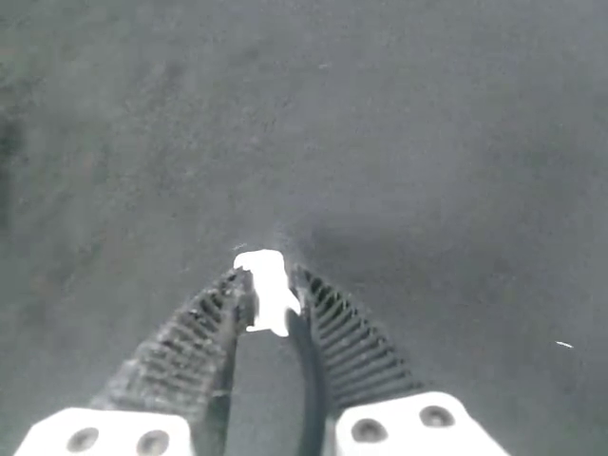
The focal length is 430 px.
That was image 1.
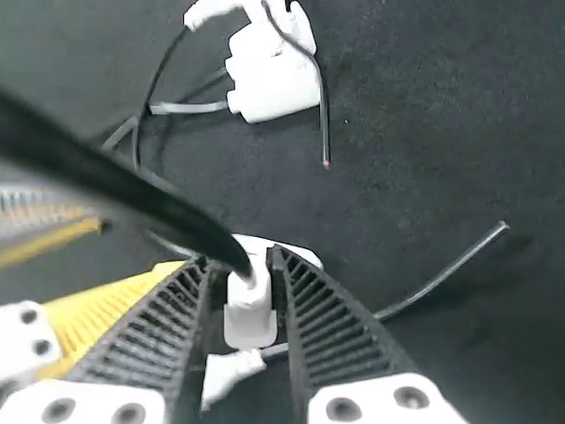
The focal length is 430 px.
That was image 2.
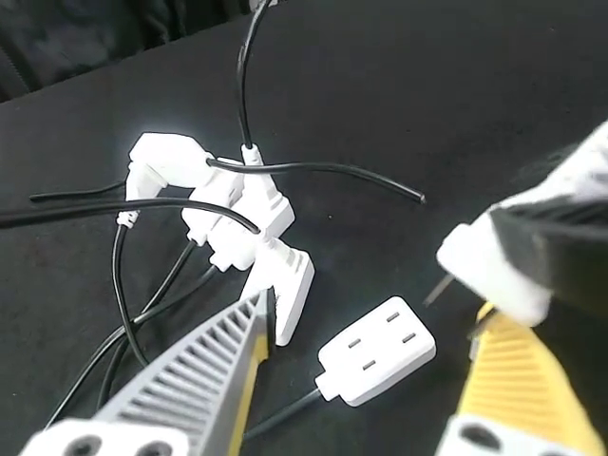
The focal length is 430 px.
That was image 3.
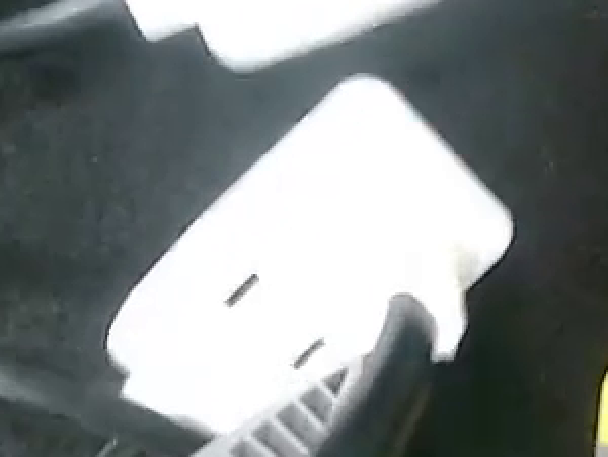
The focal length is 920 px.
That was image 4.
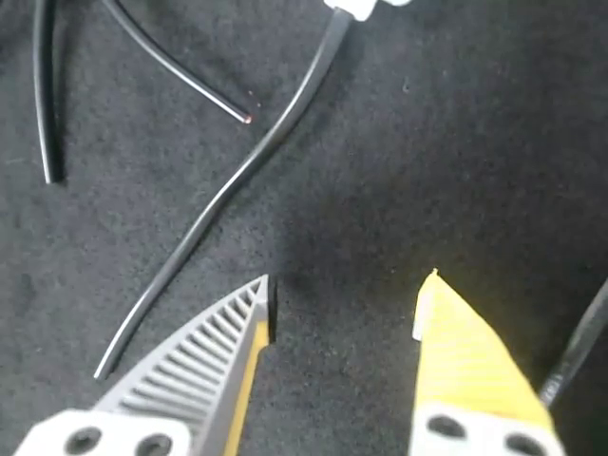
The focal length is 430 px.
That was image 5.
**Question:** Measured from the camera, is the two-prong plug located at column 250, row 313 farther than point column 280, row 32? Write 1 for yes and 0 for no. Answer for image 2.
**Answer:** 0

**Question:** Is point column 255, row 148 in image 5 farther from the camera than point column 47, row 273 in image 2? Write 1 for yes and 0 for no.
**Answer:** 0

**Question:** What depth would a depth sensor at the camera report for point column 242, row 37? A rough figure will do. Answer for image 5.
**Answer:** 12 cm

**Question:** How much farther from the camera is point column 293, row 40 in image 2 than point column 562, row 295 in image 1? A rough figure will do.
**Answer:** 6 cm

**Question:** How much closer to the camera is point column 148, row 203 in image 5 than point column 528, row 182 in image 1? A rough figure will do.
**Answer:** 5 cm

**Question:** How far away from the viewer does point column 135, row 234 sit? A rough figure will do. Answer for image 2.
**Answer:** 27 cm

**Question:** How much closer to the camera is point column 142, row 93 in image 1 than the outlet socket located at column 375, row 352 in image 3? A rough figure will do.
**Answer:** 4 cm

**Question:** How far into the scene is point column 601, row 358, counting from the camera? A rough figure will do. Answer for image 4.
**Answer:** 13 cm

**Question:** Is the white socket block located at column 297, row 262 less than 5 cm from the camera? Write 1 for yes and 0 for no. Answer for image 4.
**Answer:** 0

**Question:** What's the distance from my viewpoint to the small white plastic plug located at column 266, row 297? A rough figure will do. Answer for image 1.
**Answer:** 12 cm

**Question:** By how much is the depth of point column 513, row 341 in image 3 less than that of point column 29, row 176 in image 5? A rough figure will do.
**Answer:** 3 cm

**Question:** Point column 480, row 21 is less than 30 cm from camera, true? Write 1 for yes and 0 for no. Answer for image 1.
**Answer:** 1

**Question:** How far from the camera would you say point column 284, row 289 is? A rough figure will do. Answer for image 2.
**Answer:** 12 cm

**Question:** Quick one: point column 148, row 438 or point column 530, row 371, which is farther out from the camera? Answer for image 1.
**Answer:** point column 530, row 371

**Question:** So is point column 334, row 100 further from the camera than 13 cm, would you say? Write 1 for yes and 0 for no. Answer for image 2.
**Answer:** 1

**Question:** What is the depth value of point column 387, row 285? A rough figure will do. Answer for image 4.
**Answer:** 12 cm

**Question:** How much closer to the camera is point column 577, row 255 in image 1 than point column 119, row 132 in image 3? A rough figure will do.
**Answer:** 17 cm

